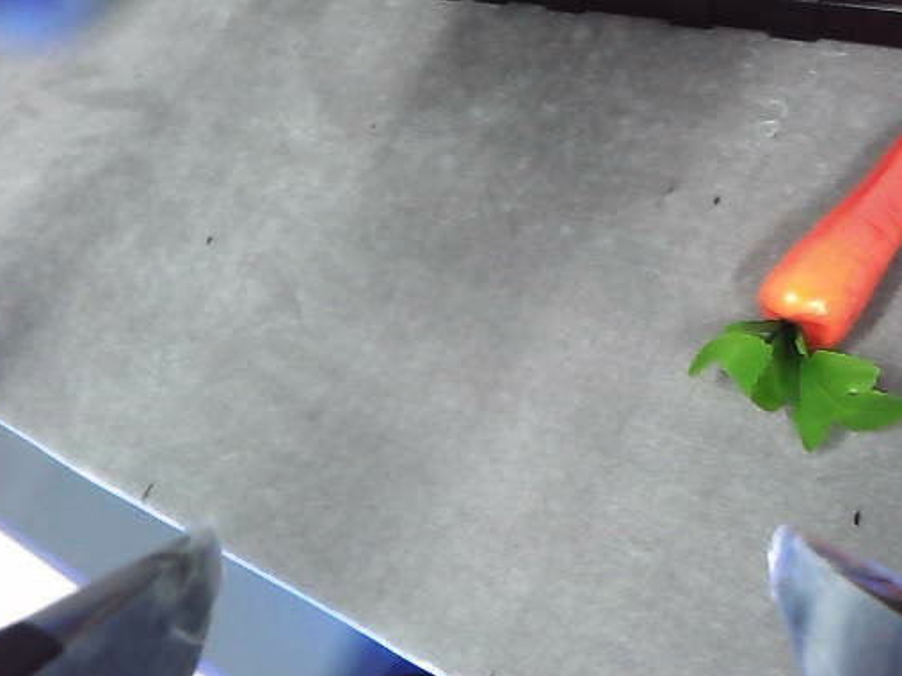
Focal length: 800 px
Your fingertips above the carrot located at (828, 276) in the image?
no
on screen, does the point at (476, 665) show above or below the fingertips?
below
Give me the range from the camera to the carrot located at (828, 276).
roughly 32.6 centimetres
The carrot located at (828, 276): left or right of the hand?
right
